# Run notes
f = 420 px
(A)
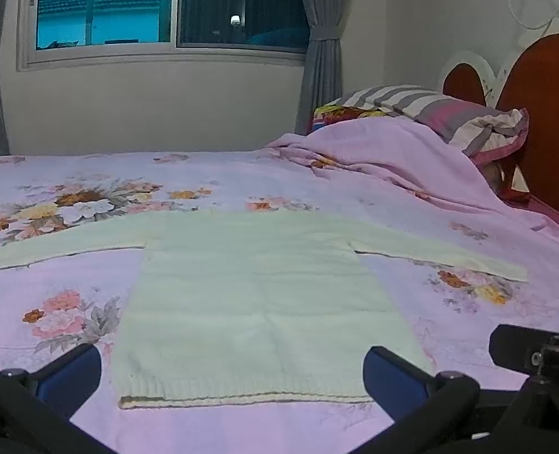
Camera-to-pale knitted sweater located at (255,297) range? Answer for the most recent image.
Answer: 0.54 m
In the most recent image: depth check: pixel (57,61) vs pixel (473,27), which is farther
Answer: pixel (57,61)
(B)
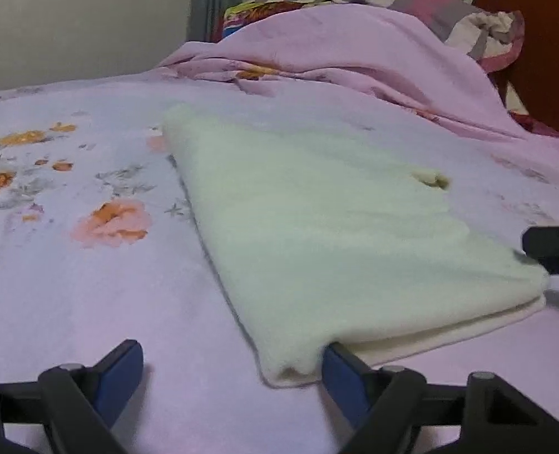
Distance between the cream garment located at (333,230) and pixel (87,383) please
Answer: 0.15 m
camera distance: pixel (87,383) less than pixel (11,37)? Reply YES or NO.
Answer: YES
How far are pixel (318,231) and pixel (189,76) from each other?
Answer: 0.81 m
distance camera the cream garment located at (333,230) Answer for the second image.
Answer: 0.22 m
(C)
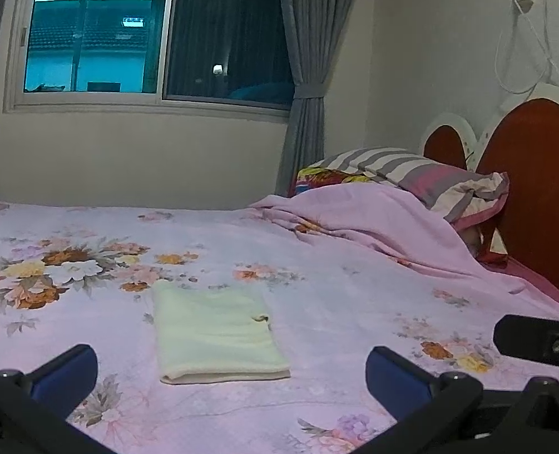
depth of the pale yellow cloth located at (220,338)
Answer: 0.60 m
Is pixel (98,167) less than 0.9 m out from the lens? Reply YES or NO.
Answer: NO
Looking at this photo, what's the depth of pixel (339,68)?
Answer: 2.28 m
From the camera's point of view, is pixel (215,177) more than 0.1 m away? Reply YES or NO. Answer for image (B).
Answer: YES
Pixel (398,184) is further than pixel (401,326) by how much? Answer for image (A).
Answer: 0.59 m
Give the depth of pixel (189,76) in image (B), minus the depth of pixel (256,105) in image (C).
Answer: -1.33 m
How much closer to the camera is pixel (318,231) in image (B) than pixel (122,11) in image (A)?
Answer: 1.67 m
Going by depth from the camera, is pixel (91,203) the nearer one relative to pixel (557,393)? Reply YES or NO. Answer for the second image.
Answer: NO
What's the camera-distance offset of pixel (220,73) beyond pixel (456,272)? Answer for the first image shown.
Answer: 1.38 m
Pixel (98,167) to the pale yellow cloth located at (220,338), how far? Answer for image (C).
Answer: 1.69 m
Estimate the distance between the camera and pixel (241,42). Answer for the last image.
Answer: 2.16 m
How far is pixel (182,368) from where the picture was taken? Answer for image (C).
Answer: 0.51 m
